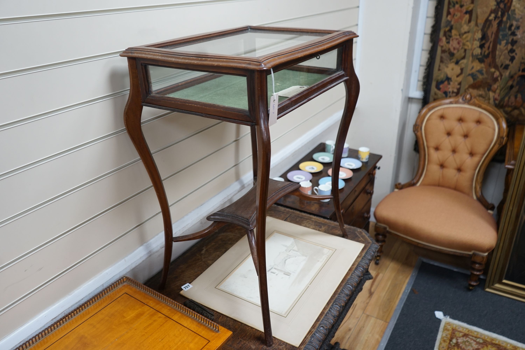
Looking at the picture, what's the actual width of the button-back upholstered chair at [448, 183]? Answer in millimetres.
473 millimetres
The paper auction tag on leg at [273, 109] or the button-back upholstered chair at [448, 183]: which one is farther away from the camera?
the button-back upholstered chair
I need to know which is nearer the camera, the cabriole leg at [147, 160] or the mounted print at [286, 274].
the cabriole leg
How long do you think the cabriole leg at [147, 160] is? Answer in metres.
0.603 metres
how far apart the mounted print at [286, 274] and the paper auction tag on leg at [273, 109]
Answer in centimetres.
63.9 centimetres
